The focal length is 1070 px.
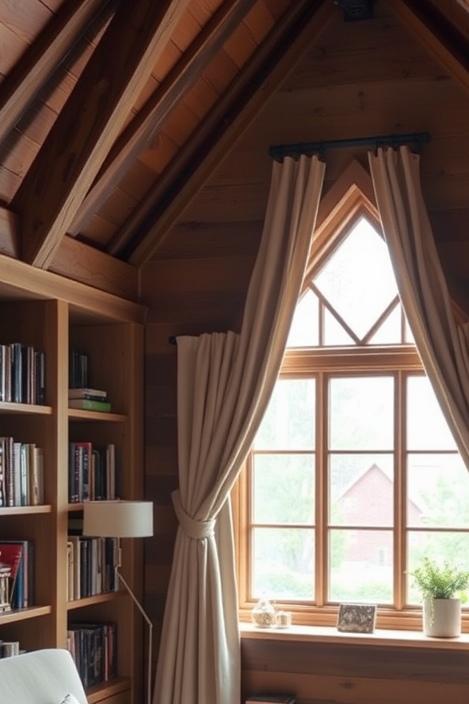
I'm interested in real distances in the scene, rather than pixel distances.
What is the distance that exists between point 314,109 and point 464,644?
2433mm

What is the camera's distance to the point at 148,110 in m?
4.36

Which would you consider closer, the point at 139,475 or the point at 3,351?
the point at 3,351

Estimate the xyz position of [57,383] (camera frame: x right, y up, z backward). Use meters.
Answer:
(-0.72, -0.13, -4.38)

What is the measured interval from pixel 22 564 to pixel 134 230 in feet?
5.42

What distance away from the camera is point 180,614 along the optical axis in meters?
4.71

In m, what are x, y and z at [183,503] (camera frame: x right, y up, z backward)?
(-0.23, -0.69, -4.82)

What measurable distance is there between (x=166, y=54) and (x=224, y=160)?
2.57ft

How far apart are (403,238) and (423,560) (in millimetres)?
1413

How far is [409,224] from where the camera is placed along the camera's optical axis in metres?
4.58

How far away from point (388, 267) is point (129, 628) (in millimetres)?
2034

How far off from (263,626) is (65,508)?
1097 mm

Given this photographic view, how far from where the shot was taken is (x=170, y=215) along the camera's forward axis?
199 inches

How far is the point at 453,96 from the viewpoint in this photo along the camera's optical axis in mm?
4674

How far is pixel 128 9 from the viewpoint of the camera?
12.5 ft

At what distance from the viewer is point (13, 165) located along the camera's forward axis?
401 centimetres

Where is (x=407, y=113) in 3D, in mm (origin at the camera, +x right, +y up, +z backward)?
(752, 1036, -4739)

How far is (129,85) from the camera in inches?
150

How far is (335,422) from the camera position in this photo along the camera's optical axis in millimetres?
4933

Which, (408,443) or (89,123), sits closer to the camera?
(89,123)
